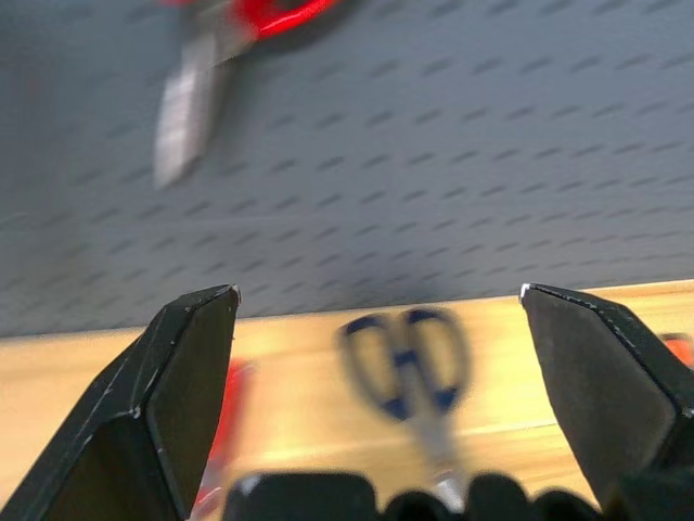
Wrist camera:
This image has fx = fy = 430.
[INFO] pixel of the blue-handled scissors: (409, 364)
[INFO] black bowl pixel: Not in frame.
[INFO] depth at the point at (316, 398): 26.6 cm.
[INFO] measured depth of the point at (458, 359): 28.1 cm.
